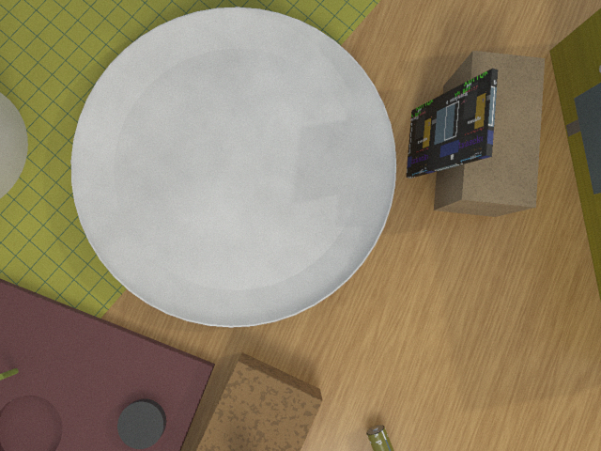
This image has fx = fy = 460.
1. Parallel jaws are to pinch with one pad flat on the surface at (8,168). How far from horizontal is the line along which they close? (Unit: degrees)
5°
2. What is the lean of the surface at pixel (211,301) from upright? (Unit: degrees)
69°
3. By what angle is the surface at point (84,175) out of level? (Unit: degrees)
33°
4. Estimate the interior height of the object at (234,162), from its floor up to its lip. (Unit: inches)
0.6 inches
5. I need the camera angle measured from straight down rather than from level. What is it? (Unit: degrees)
5°
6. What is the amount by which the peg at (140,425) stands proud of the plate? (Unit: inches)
0.3 inches
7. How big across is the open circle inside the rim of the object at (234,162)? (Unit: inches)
9.4 inches
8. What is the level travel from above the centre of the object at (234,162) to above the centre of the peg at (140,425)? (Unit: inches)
7.9 inches
